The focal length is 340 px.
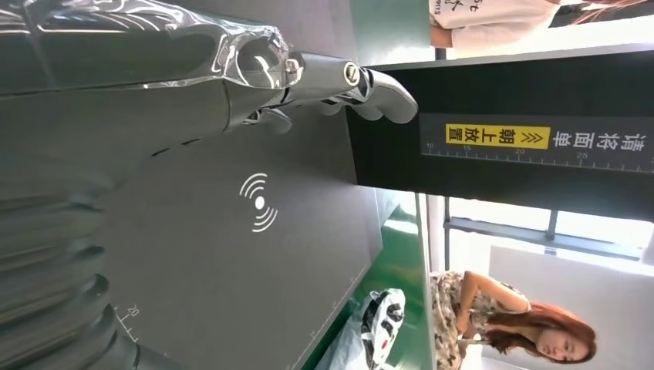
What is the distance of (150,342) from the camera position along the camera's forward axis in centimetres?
21.5
